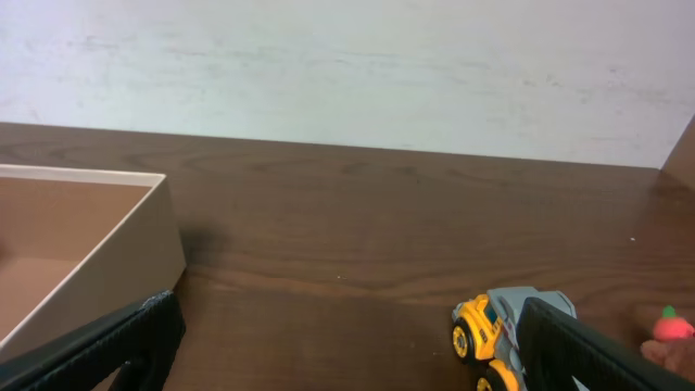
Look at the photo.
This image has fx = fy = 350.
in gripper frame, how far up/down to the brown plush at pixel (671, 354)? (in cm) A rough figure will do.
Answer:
down 12
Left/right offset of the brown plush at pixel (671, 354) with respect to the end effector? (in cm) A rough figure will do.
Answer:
right 21
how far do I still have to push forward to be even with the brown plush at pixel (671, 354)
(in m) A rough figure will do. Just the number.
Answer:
0.09
